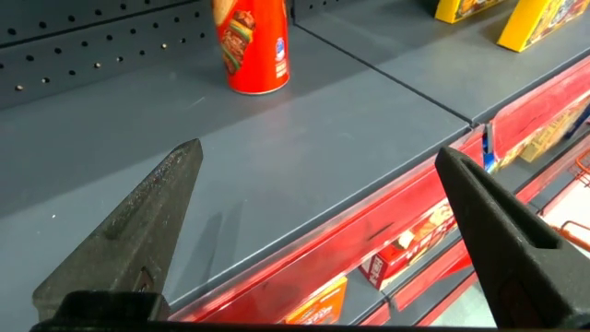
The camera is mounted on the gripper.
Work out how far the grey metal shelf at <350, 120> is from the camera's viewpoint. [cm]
28.4 cm

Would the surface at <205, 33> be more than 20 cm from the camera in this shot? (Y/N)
Y

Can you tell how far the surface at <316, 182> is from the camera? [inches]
9.3 in

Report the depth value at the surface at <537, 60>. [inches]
13.5 in

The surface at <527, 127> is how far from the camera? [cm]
31.8 cm

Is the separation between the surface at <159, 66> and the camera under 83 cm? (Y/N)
Y

